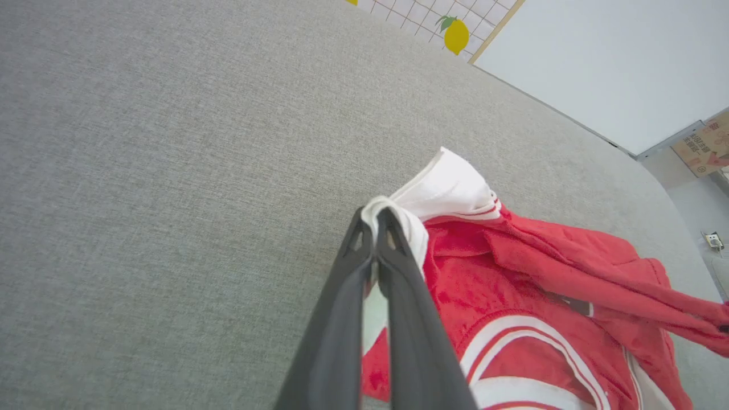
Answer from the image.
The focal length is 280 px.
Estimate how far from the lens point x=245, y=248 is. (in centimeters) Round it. 16 cm
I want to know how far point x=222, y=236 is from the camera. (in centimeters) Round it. 16 cm
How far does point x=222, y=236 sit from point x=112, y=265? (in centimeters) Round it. 5 cm
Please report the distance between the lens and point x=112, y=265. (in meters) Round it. 0.13 m
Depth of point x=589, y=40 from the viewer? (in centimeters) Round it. 97 cm
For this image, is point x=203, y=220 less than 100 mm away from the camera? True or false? false
